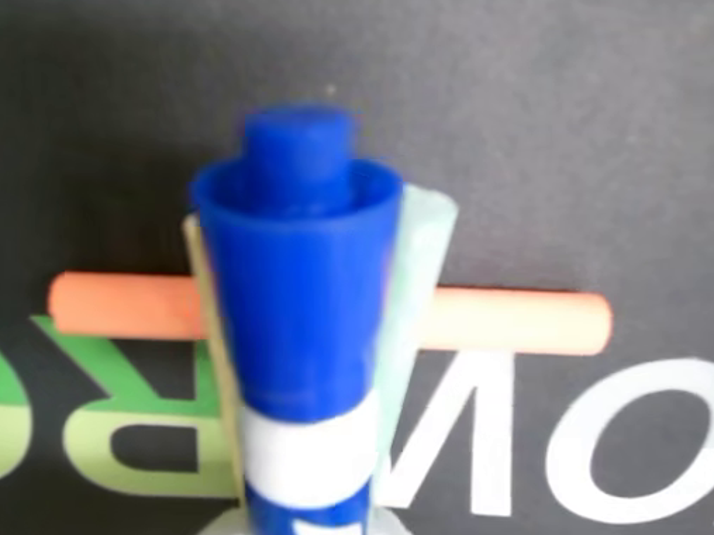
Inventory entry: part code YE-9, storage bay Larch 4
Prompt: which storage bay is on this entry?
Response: Larch 4

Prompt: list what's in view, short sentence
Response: There's a blue marker-like object, an orange stick, a pale green piece, a tan strip and a dark surface with green and white lettering.

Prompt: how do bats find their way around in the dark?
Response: Most bats use echolocation, making high-pitched calls and listening for the echoes.

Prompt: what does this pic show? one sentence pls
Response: A blue, marker-like object with a white band points up the middle of the view, in front of an orange stick lying on a dark surface with large printed letters.

Prompt: What's the distance to the orange stick at column 506, row 321 from the camera position? Reply in plain English.
Response: From the viewpoint of this photo, the orange stick at column 506, row 321 is 6.8 cm away.

Prompt: How far back from the lens is the surface at column 96, row 49? Reply in plain English.
Response: The estimated depth of the surface at column 96, row 49 from the camera is 5.8 cm.

Prompt: How far does the surface at column 509, row 449 sit from the orange stick at column 506, row 321? Reply in plain English.
Response: Measured in 3D, the distance from the orange stick at column 506, row 321 to the surface at column 509, row 449 is 3.3 cm.

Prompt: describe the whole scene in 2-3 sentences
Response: A blurry blue tapered object with a white band fills the center, with a tan strip on its left and a pale green one on its right. Behind it, an orange stick lies across a dark gray surface. Large green and white letters are printed along the lower part of that surface.

